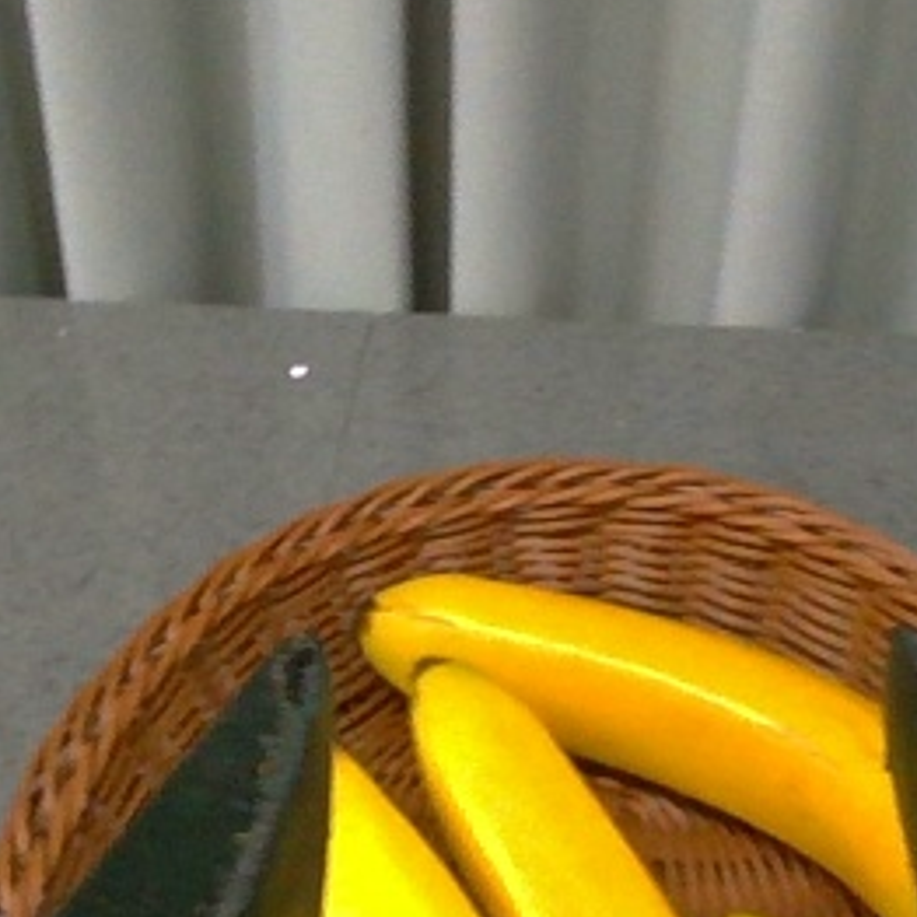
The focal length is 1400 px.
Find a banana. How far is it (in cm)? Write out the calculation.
Position in the image: (680, 705)
Opposite edges: (649, 779), (722, 636)
Size in pixels = √((722 - 649)² + (779 - 636)²) = 161 px
Actual size ≈ 4.2 cm
Depth = focal length · actual size / size in pixels = 1400 · 4.2 / 161 = 36.5 cm
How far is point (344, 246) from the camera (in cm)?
62.2
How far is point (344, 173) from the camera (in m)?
0.601
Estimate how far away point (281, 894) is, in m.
0.077
